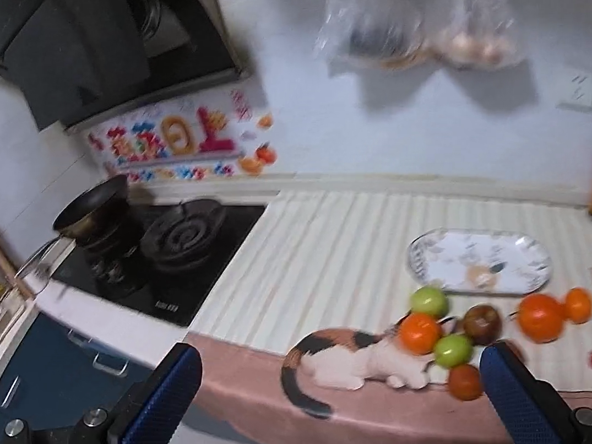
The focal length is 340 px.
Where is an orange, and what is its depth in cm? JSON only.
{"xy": [418, 330], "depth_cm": 47.2}
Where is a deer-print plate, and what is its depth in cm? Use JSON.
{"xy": [455, 260], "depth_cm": 61.4}
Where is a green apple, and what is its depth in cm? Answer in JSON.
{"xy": [452, 350], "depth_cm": 43.2}
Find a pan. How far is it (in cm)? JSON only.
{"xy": [88, 216], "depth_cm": 73.7}
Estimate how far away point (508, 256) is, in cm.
59.4
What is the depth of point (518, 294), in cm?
53.0
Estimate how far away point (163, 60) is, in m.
0.625
